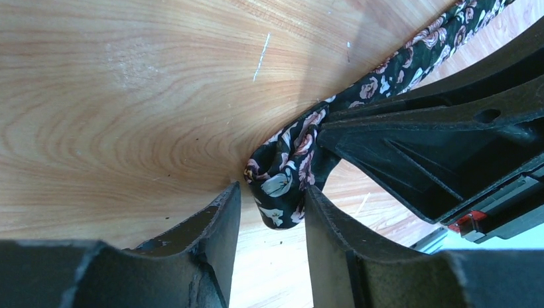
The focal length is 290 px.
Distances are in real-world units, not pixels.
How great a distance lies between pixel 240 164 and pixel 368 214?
201 mm

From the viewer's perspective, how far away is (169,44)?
106 millimetres

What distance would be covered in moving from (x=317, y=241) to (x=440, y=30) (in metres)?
0.229

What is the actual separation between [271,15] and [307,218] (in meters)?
0.094

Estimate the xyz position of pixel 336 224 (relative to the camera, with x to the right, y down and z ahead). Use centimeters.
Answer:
(2.1, 2.3, 9.2)

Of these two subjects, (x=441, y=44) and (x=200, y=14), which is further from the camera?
(x=441, y=44)

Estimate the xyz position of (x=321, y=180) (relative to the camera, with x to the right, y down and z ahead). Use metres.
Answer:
(0.031, 0.017, 0.178)

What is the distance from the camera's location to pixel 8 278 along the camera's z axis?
0.032m

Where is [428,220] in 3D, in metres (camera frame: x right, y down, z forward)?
(0.085, 0.036, 0.154)

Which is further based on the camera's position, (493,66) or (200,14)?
(493,66)

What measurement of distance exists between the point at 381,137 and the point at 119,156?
0.121 metres

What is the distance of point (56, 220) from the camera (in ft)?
0.330

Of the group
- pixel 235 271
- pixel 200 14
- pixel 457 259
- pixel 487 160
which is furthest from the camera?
pixel 235 271

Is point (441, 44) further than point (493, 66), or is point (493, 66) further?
point (441, 44)

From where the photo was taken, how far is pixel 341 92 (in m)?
0.181

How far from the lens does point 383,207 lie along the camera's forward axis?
0.327 metres

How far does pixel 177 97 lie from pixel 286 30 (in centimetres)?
6.4

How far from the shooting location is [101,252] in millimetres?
34

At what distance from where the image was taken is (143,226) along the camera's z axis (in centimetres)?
12.5

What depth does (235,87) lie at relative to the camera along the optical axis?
0.133 m

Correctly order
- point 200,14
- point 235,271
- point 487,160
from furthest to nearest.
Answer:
point 235,271 → point 487,160 → point 200,14

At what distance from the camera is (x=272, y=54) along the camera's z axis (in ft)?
0.461

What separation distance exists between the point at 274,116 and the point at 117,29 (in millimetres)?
84
